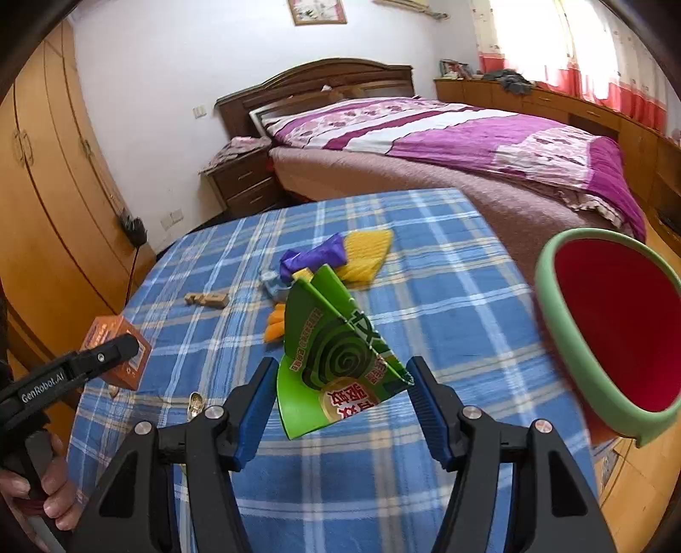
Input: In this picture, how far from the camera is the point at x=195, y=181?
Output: 1.588 metres
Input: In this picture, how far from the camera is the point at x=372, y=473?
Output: 0.137 metres
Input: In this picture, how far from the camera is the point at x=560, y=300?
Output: 0.152 metres
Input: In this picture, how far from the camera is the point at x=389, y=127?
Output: 1.174 metres
